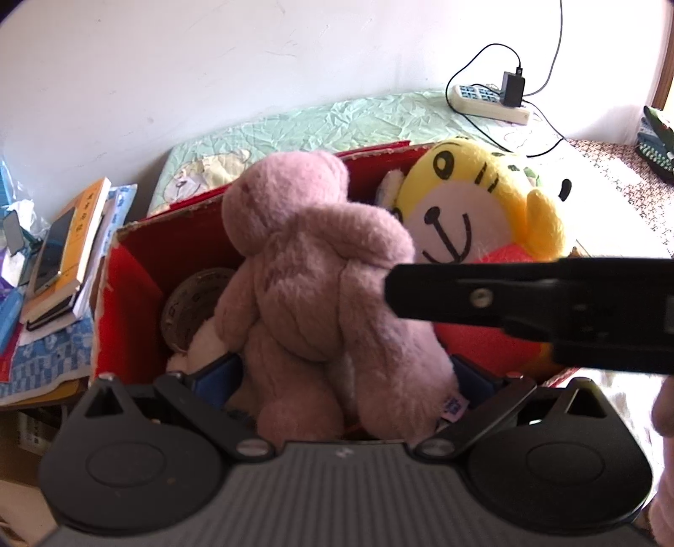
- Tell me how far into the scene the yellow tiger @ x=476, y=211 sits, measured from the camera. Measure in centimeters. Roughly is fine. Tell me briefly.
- Looking through the camera, the yellow tiger @ x=476, y=211 is about 16 centimeters away.
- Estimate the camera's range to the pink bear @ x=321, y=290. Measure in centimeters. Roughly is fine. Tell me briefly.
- The camera sees the pink bear @ x=321, y=290 at a depth of 12 centimeters.
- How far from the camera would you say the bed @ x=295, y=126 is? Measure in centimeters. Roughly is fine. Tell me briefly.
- The bed @ x=295, y=126 sits 51 centimeters from the camera.
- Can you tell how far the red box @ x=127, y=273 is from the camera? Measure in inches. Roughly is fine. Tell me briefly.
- In this image, the depth of the red box @ x=127, y=273 is roughly 8 inches.
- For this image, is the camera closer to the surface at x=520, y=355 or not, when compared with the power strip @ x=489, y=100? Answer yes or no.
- yes
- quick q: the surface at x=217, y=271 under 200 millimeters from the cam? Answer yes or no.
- no
